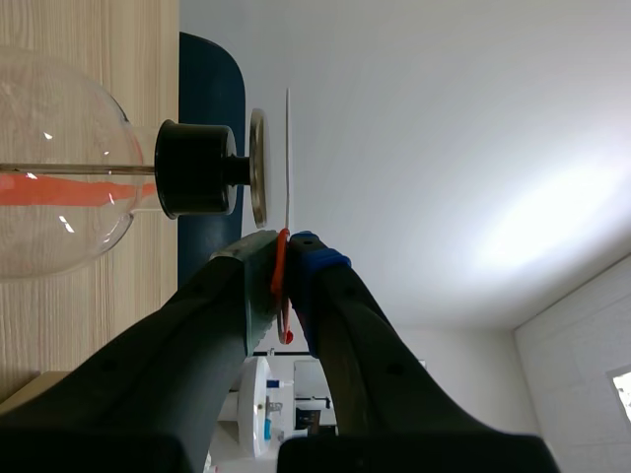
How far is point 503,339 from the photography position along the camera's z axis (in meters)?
2.64

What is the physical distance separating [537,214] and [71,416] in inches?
69.08

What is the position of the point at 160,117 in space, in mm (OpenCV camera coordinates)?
(-197, -143, 469)

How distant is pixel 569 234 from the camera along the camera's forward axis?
166.5 centimetres

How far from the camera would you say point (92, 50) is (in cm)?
31.7

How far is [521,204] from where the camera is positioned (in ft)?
4.92

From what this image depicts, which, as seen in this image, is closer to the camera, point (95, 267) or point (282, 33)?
point (95, 267)

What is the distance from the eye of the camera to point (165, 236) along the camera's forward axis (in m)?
0.50

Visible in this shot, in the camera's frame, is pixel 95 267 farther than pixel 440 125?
No

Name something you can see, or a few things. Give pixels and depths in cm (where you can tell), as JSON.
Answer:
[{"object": "white disc", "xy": [287, 157]}, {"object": "black stopper", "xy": [192, 168], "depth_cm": 14.1}, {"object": "metal plate", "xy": [255, 167]}]

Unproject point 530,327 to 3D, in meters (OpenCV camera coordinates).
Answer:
(1.358, 0.607, 2.478)

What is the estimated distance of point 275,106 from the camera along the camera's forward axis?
3.637 ft

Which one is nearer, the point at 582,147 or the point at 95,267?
the point at 95,267

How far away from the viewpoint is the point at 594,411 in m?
1.97

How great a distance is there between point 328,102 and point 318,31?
213 mm

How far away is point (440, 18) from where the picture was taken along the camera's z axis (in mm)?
904

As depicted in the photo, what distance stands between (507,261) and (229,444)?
1819 millimetres

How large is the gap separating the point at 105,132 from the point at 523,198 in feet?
5.21
